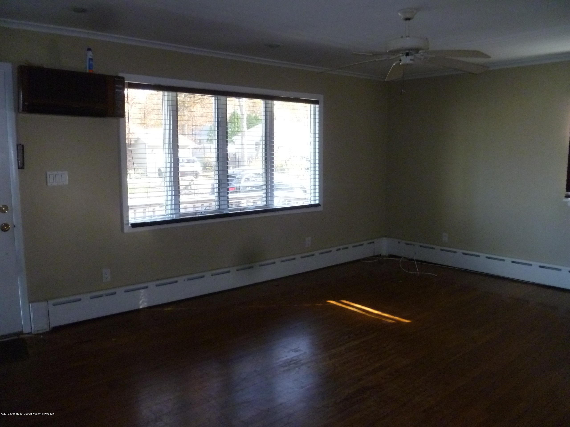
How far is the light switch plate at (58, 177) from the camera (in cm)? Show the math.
Edges: (46, 178), (68, 178)
Physical size ≈ 17.5 cm
Size in the image = 68 − 46 = 22 px
Focal length ≈ 460 px
Depth = focal length × physical size ÷ size in the image = 460 × 17.5 ÷ 22 = 365.9 cm
